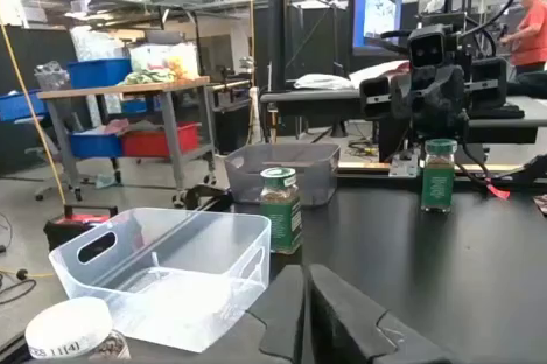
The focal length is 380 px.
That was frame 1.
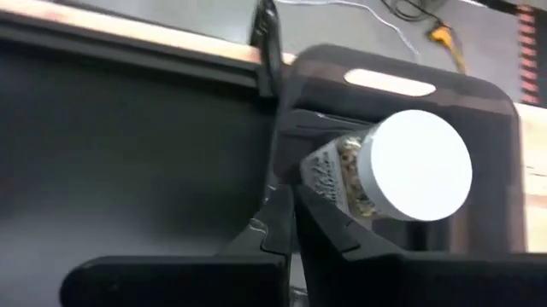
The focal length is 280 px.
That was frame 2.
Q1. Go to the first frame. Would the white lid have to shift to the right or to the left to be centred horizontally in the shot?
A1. right

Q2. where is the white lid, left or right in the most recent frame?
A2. right

